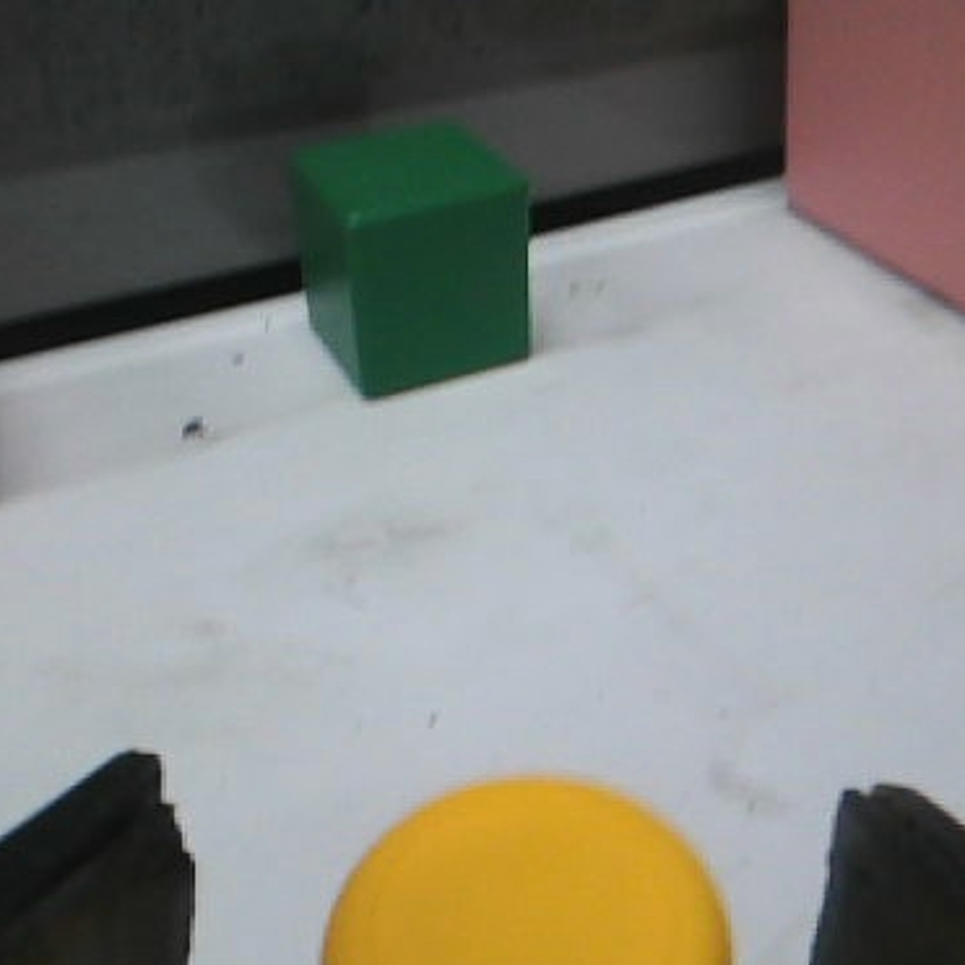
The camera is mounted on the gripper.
Prompt: What distance is the green cube from the camera at in cm?
Response: 31.0

Prompt: Is the breadth of the green cube smaller than 9 centimetres? Return a boolean.
Response: True

